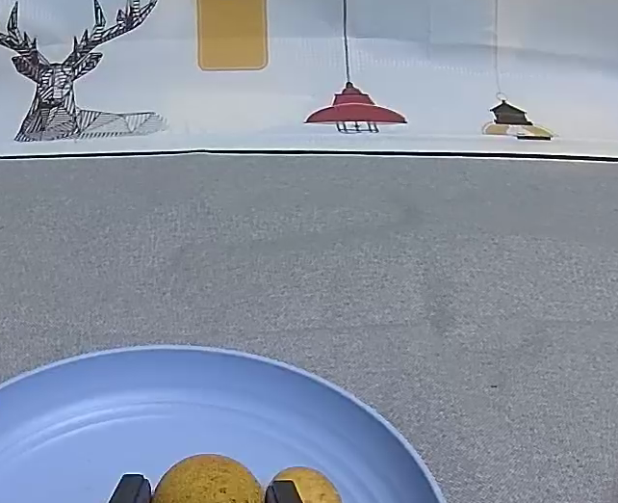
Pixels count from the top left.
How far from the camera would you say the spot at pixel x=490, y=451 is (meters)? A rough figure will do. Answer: 0.29 m
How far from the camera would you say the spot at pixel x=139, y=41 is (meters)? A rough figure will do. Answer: 0.61 m
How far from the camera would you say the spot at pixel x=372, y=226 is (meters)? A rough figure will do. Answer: 0.44 m
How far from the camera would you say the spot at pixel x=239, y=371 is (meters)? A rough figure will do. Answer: 0.29 m
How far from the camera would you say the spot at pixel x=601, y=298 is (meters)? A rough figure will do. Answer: 0.39 m
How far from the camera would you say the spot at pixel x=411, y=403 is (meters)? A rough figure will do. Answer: 0.31 m
